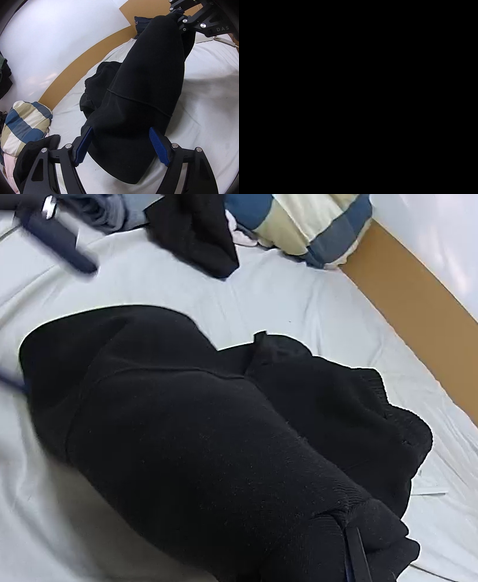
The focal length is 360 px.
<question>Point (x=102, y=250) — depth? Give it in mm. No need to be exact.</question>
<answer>434 mm</answer>
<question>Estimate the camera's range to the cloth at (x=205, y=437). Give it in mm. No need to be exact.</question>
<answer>112 mm</answer>
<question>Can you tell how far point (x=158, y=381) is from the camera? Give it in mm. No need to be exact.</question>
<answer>137 mm</answer>
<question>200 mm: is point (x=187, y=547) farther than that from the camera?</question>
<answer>No</answer>
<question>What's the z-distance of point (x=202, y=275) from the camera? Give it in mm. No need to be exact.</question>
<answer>552 mm</answer>
